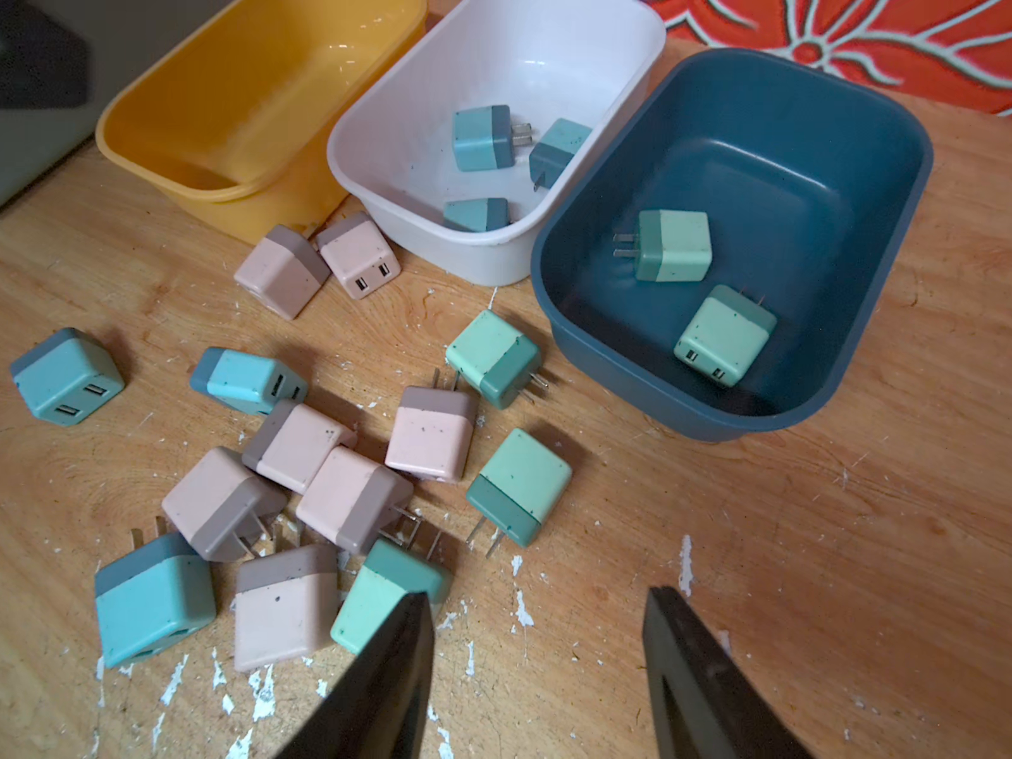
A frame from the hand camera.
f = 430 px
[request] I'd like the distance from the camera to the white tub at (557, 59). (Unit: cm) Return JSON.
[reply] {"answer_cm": 39.1}
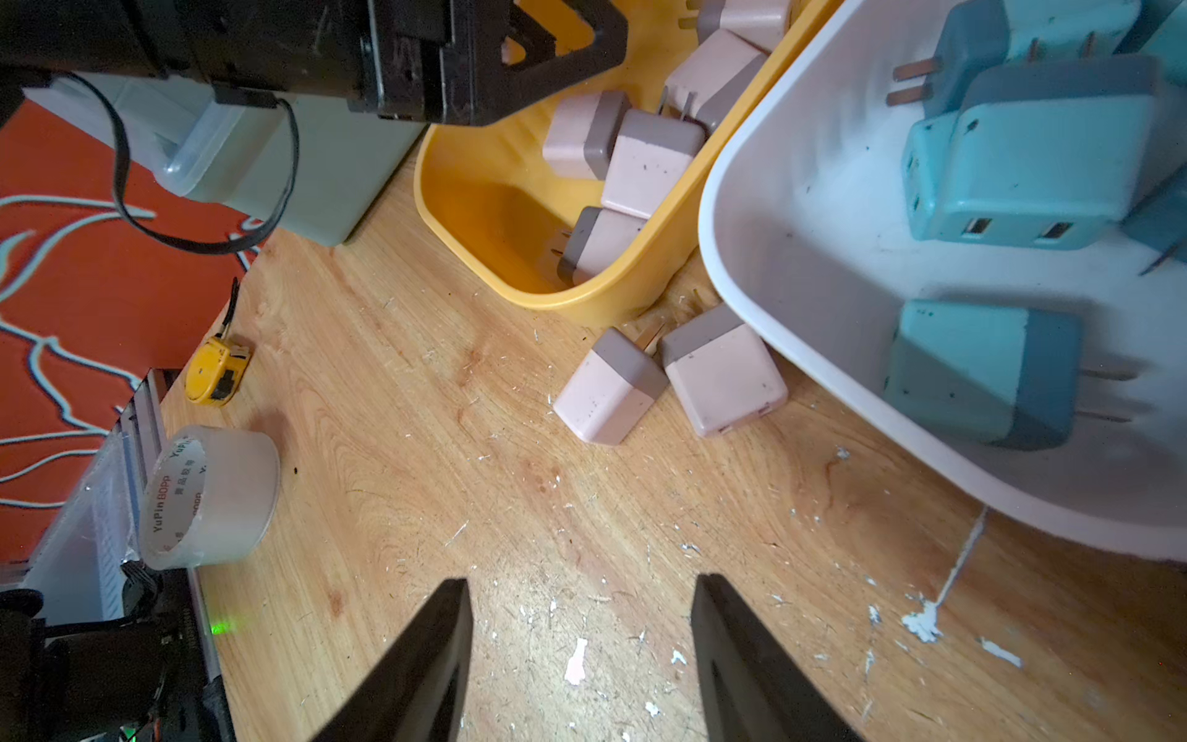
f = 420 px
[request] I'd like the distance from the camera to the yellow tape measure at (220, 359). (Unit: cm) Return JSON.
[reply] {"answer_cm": 38.1}
